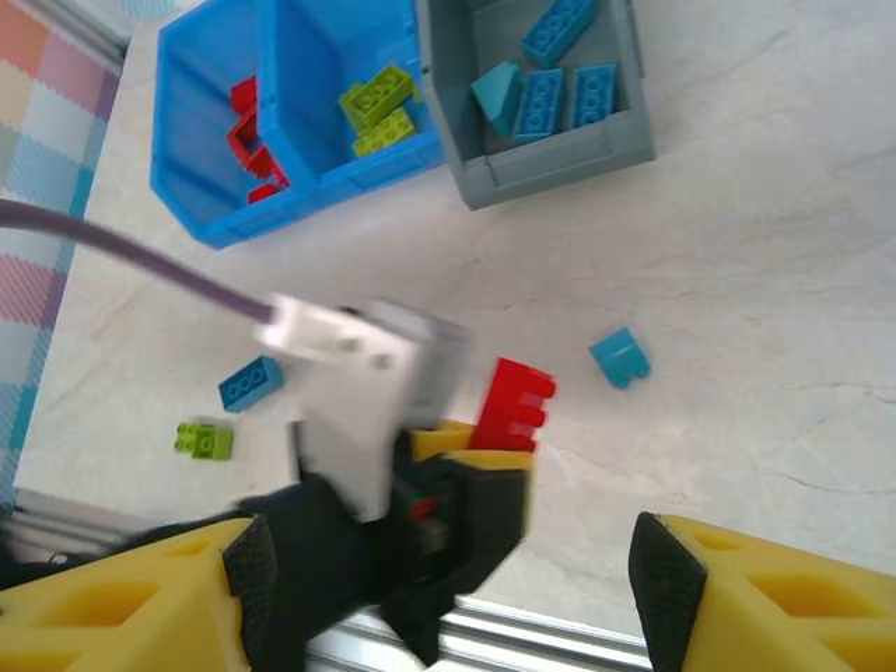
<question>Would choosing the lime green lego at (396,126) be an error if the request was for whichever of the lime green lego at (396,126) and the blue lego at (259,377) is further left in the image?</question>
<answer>Yes.</answer>
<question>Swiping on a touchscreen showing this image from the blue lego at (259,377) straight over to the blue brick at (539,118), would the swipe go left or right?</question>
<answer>Right.</answer>
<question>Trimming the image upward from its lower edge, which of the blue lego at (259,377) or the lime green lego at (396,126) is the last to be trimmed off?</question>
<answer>The lime green lego.</answer>
